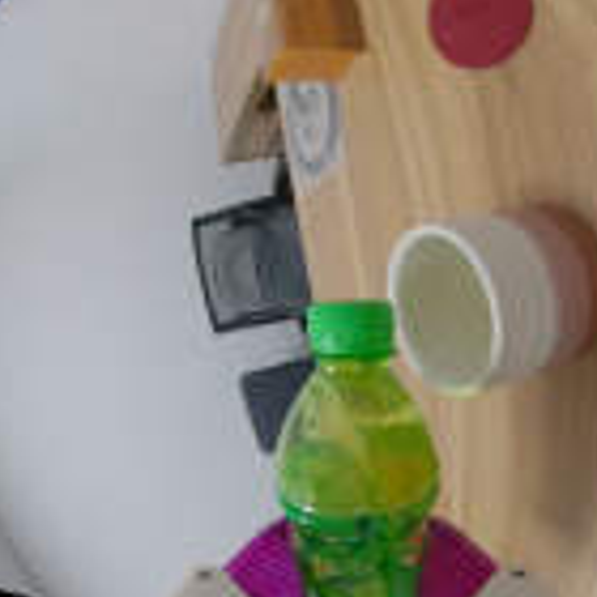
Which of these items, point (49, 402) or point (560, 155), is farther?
point (49, 402)

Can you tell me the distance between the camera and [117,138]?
55.37 inches

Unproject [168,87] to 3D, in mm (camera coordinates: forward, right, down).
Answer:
(1298, -574, -907)

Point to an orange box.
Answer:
[317,23]

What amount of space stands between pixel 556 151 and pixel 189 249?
151.5 centimetres

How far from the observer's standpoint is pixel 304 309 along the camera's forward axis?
1104mm

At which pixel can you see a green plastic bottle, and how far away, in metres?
(351, 488), 0.090 metres

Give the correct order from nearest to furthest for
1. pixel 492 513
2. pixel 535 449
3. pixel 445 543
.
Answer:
pixel 445 543, pixel 535 449, pixel 492 513

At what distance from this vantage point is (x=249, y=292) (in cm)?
111.5

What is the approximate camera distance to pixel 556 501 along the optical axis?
0.168 meters

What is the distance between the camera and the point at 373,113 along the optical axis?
295 mm

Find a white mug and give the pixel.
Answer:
(479, 296)

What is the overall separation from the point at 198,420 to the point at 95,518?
0.836m

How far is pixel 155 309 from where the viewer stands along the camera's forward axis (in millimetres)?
1511

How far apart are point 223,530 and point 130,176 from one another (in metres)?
1.763

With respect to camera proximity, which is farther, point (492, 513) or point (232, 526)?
point (232, 526)

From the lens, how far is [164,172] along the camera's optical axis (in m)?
1.479

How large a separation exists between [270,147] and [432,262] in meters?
1.083

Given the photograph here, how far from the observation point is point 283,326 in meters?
1.656

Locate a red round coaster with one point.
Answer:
(483, 14)

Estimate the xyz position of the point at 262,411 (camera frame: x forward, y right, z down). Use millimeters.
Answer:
(1405, -149, 432)
